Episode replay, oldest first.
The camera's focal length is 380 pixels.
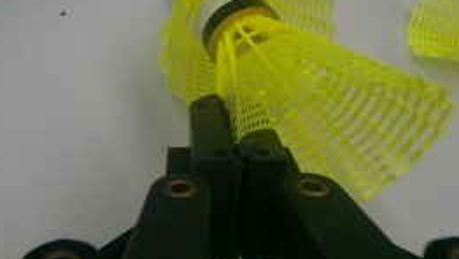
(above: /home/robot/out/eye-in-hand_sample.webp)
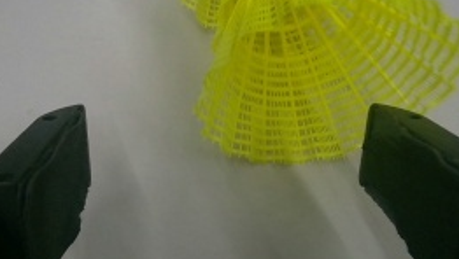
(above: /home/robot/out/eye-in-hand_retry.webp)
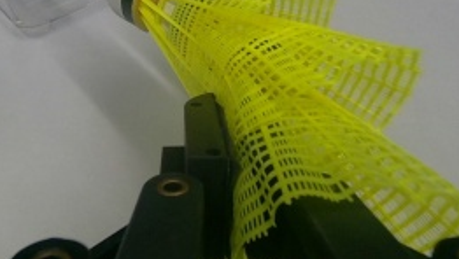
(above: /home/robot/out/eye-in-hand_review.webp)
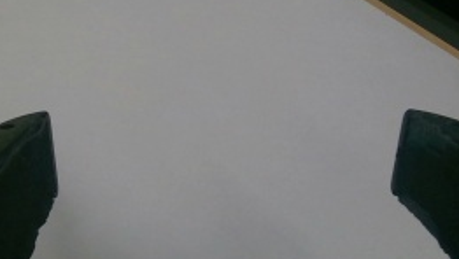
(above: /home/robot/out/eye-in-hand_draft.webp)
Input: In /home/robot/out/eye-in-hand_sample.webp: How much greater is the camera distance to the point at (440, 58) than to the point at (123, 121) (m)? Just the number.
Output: 0.07
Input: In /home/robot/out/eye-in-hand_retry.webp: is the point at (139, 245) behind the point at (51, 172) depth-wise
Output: yes
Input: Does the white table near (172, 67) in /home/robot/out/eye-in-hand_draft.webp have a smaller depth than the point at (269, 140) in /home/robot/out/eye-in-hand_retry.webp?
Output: no
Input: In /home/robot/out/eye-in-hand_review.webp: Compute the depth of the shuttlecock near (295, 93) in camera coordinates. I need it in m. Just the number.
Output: 0.09
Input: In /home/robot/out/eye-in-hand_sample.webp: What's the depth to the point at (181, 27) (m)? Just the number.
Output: 0.13
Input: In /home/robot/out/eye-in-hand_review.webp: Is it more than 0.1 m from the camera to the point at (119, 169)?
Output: yes
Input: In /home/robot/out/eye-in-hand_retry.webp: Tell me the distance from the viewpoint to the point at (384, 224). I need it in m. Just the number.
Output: 0.12
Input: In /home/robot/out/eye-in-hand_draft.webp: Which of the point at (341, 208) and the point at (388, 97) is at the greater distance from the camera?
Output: point at (388, 97)
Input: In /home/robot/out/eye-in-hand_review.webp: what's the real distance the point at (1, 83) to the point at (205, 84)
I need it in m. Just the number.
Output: 0.11
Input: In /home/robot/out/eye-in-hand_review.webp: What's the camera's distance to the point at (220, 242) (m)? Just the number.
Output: 0.08
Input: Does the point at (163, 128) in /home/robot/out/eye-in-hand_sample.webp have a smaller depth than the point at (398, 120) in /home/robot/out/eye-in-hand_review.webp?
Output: yes
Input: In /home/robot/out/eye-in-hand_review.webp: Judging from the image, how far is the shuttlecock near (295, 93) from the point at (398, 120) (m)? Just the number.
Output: 0.10
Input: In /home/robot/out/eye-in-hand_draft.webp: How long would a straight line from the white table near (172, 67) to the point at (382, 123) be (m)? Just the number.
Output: 0.15
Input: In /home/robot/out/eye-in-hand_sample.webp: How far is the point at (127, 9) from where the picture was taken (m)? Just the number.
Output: 0.17
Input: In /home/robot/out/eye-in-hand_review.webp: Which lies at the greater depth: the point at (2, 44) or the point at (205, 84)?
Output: point at (2, 44)
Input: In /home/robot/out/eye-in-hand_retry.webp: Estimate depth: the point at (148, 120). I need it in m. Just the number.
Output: 0.12
